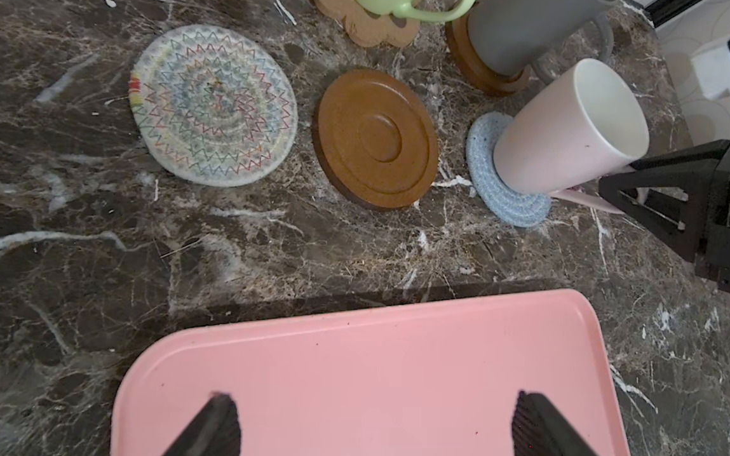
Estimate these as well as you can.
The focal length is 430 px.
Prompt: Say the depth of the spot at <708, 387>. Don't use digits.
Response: nineteen inches

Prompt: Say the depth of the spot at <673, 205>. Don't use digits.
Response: twelve inches

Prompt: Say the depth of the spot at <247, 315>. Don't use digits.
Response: ten inches

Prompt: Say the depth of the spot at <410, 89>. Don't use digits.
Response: fifteen inches

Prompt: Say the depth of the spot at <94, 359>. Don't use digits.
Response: nine inches

